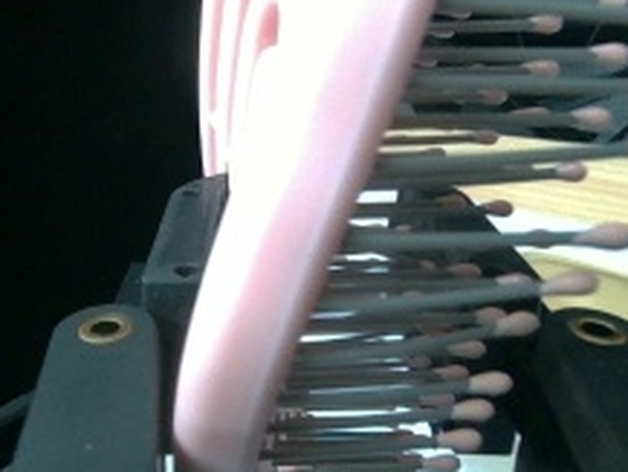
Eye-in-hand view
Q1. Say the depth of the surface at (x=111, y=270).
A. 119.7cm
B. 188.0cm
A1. A. 119.7cm

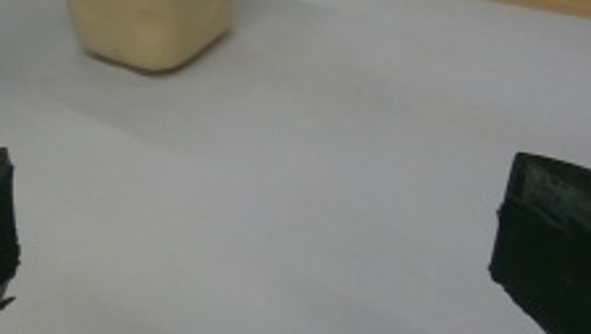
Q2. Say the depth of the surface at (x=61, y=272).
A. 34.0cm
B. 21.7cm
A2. B. 21.7cm

